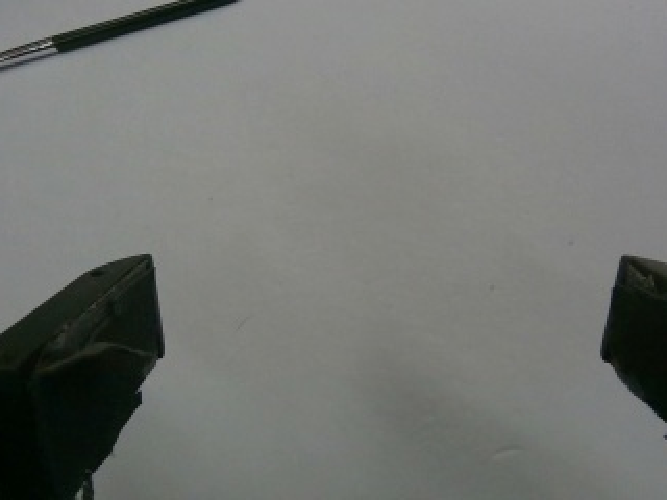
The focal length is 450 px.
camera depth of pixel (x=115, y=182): 0.195 metres
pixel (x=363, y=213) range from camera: 0.182 metres
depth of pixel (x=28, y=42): 0.246 metres
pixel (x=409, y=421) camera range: 0.143 metres
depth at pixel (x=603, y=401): 0.143 metres
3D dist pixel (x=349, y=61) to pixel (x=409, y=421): 0.172 metres
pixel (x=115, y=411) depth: 0.073 metres
